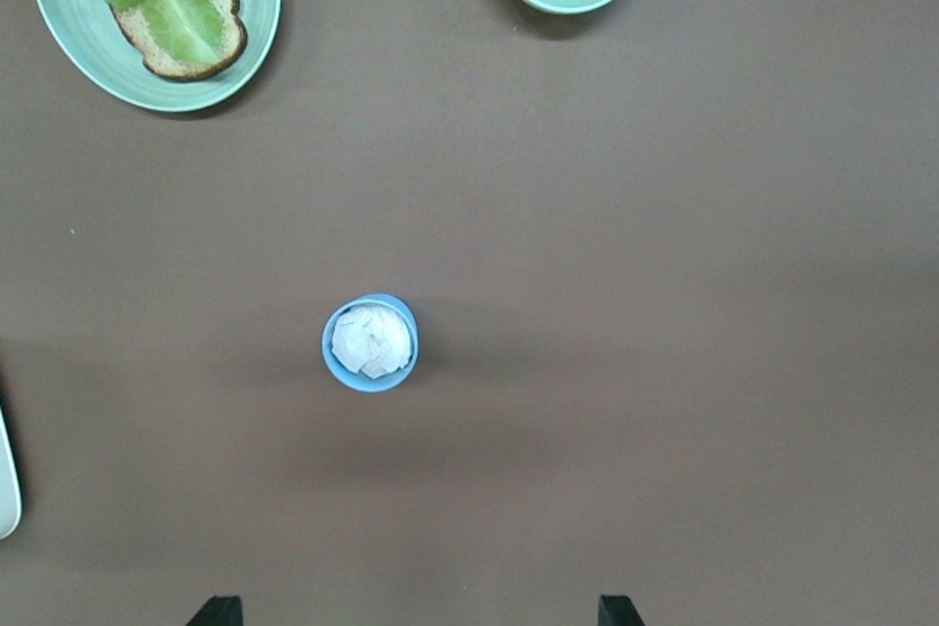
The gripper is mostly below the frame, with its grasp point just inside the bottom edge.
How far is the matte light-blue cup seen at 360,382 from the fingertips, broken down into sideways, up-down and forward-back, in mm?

The fingertips need to go 77 millimetres left, 29 millimetres up and 361 millimetres forward.

